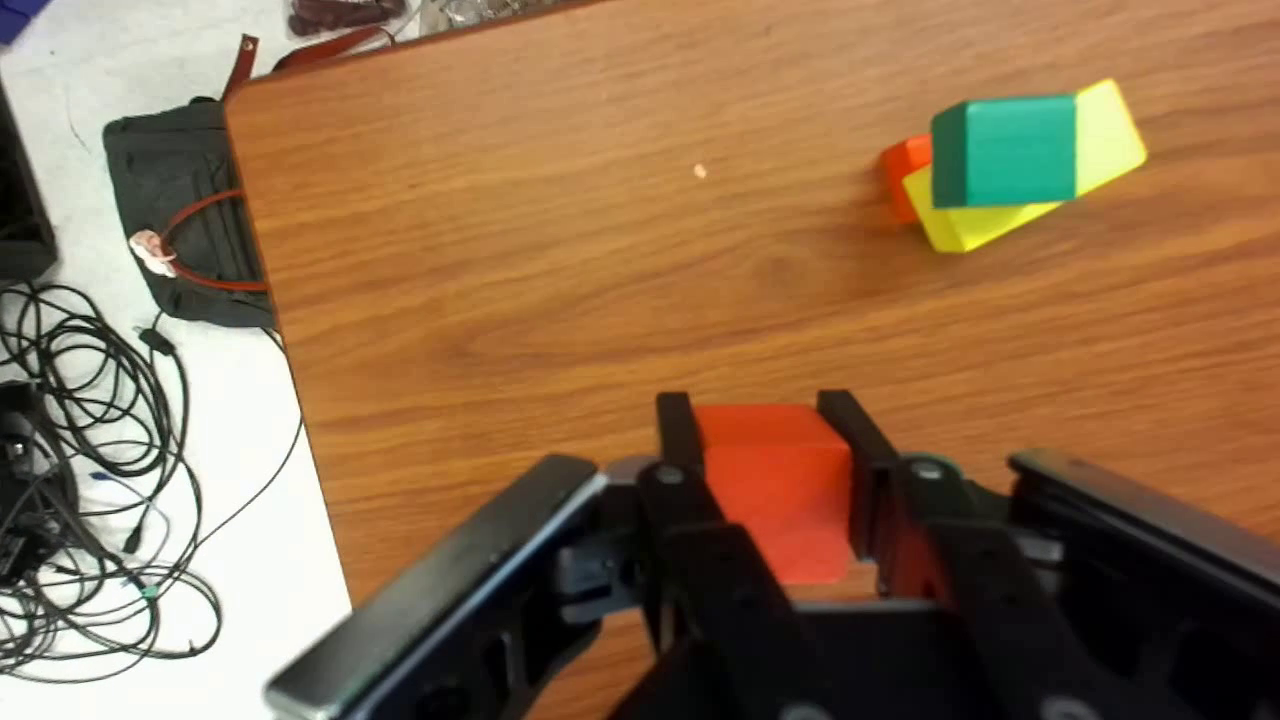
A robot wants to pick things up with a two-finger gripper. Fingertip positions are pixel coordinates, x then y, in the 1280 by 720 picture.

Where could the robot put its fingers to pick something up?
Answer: [[950, 76], [1006, 267]]

